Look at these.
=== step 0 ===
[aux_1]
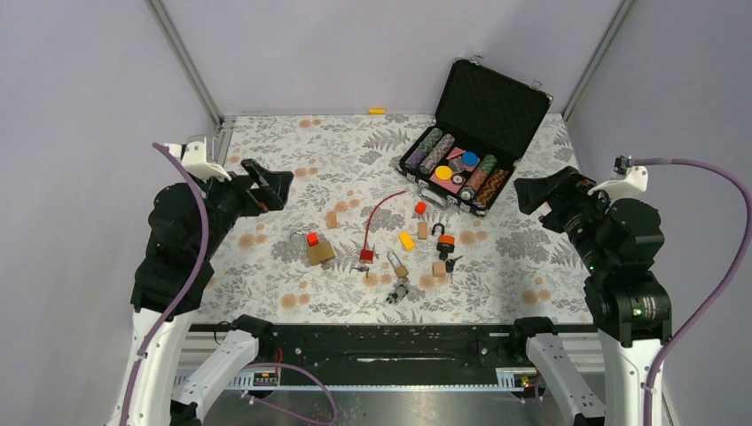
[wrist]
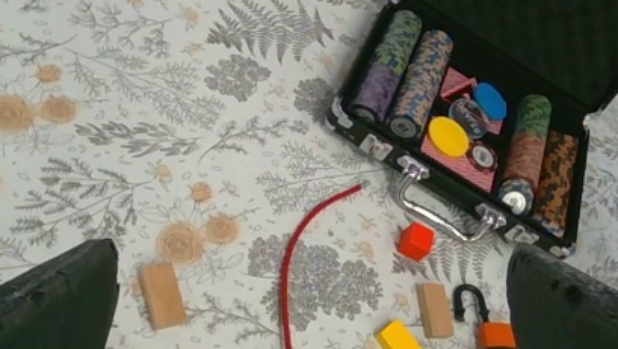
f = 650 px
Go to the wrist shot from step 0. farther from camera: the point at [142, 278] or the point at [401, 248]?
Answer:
It would be the point at [401, 248].
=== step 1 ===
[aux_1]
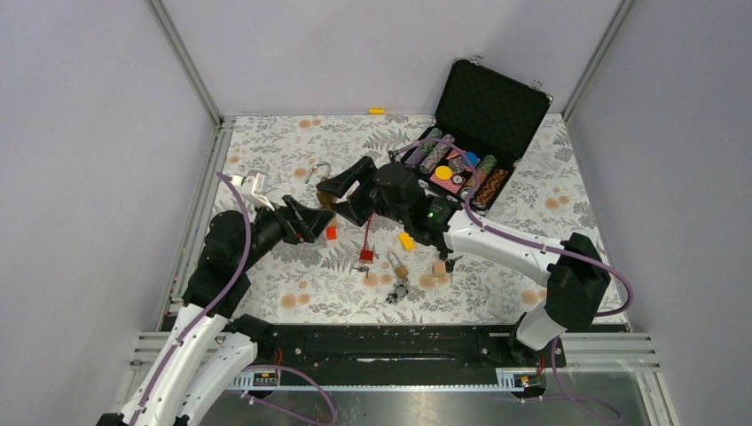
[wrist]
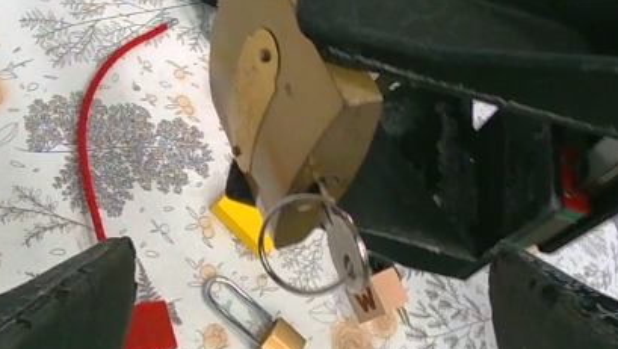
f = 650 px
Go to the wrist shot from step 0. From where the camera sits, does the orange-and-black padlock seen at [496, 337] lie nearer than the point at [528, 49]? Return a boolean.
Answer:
True
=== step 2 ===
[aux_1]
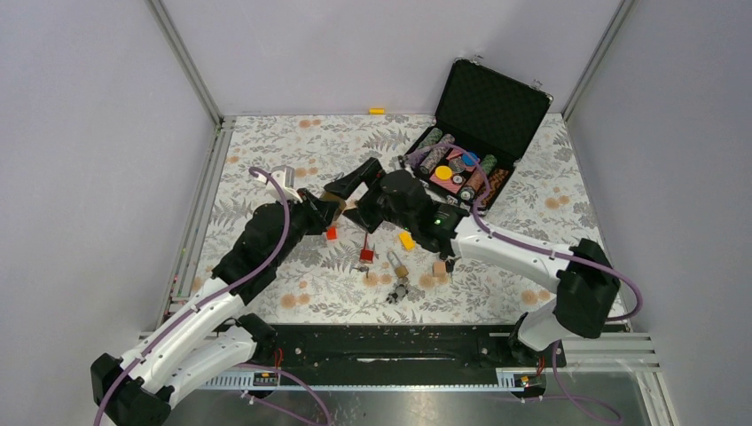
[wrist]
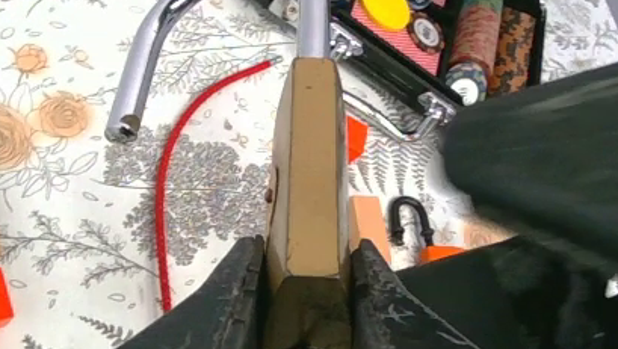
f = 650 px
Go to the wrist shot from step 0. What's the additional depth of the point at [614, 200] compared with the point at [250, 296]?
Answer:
The point at [614, 200] is 25.4 centimeters farther back.
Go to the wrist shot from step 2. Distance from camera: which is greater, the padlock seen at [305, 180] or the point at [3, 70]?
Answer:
It's the point at [3, 70].
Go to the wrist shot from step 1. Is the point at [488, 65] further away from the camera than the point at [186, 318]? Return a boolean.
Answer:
False
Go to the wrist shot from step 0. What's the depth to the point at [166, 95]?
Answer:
That's 62.1 centimeters.
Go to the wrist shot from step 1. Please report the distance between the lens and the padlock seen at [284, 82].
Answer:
I'd estimate 14.1 centimeters.
